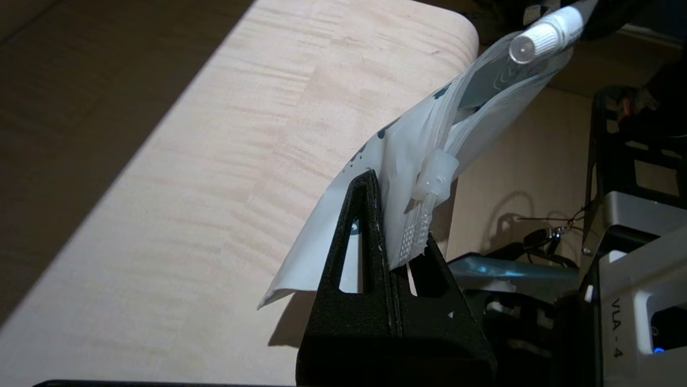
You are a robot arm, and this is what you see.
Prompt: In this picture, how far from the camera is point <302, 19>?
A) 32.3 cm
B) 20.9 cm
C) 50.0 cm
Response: A)

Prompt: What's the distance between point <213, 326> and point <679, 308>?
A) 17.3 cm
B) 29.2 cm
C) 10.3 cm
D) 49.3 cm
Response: D)

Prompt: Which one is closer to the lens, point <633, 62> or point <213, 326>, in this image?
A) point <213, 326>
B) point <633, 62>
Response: A)

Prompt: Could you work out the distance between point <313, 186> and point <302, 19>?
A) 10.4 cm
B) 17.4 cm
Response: B)

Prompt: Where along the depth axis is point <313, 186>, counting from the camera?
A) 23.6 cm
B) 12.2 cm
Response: A)

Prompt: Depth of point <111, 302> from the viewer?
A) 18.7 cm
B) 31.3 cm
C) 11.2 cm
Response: A)

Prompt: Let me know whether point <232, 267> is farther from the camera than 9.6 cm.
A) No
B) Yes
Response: B)

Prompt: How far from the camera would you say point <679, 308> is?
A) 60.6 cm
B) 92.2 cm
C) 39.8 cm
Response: C)

